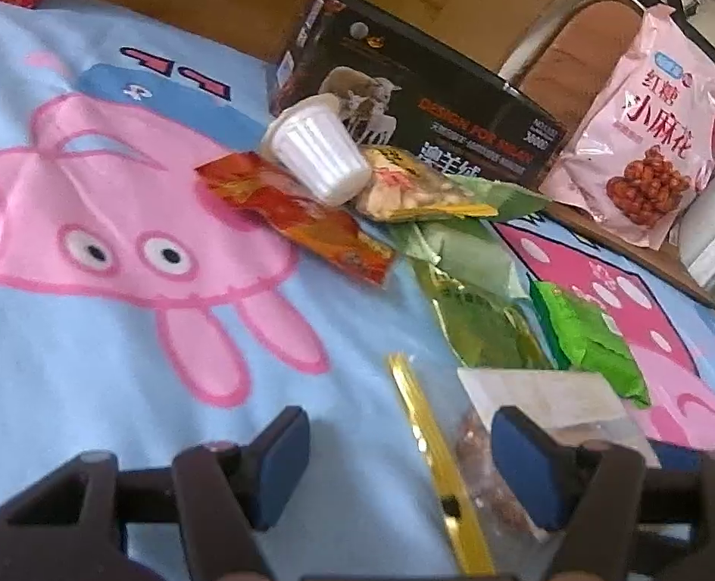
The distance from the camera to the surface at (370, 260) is 25 centimeters.
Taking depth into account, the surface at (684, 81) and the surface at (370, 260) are 42 centimeters apart.
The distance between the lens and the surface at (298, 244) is 24 centimeters.
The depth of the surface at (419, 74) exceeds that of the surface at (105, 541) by 27 centimeters.
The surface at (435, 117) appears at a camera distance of 36 centimeters.
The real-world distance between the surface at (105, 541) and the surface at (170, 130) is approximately 23 centimeters.
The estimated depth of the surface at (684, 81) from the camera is 46 centimeters.
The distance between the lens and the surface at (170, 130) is 26 centimeters.
